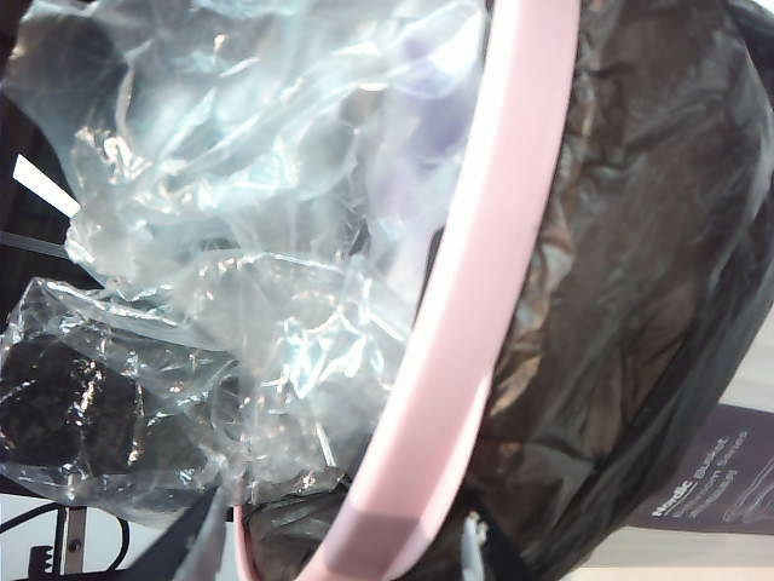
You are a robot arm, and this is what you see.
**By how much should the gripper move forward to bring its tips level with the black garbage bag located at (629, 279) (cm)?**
It's 2.3 cm.

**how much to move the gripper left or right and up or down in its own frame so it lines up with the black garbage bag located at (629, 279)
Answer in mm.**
Move the gripper 50 mm right and 32 mm up.

